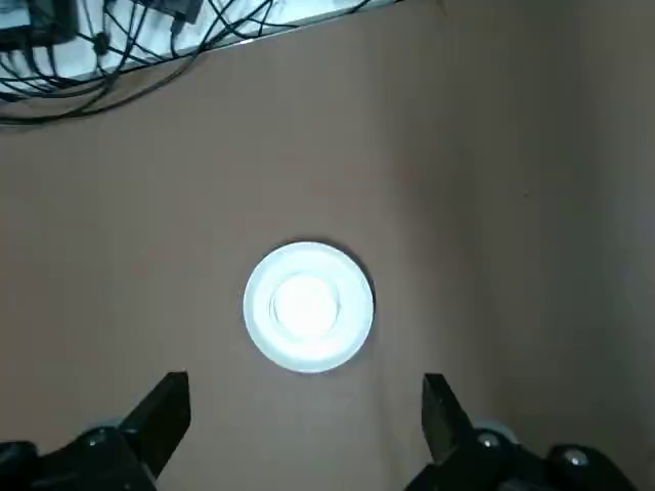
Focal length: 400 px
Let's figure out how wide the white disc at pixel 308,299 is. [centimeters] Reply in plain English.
From the image, the width of the white disc at pixel 308,299 is estimated at 18.9 cm.
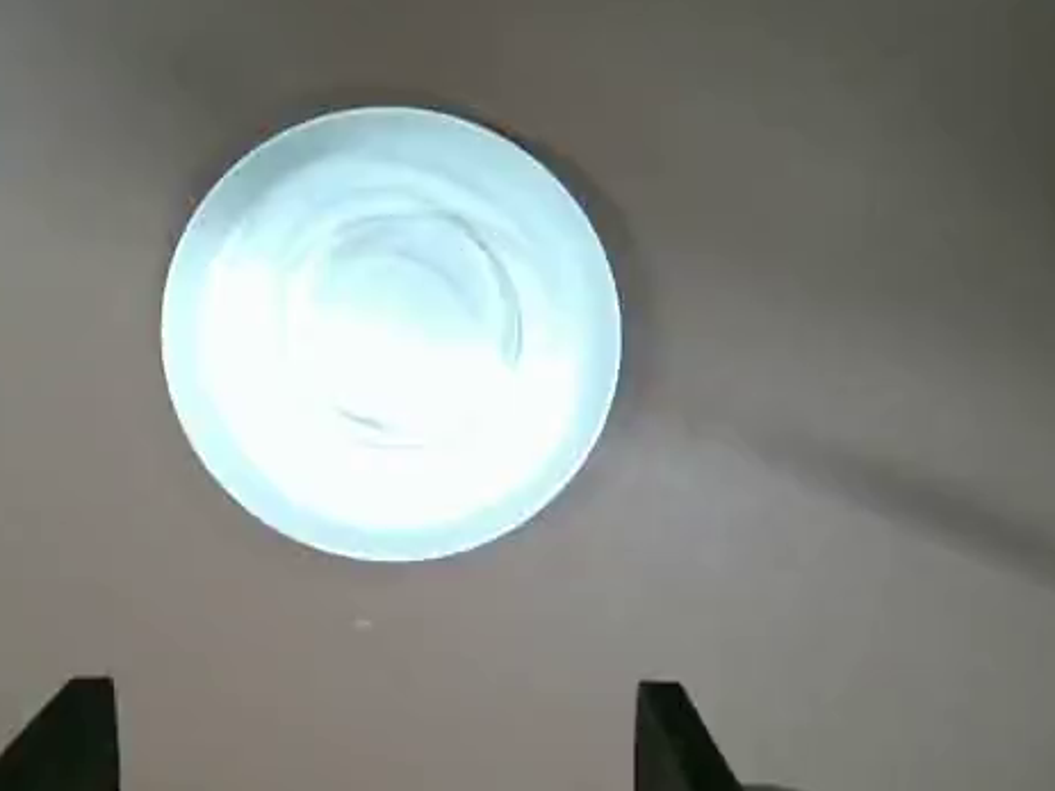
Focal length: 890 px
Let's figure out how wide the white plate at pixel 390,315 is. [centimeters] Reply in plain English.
From the image, the width of the white plate at pixel 390,315 is estimated at 18.7 cm.
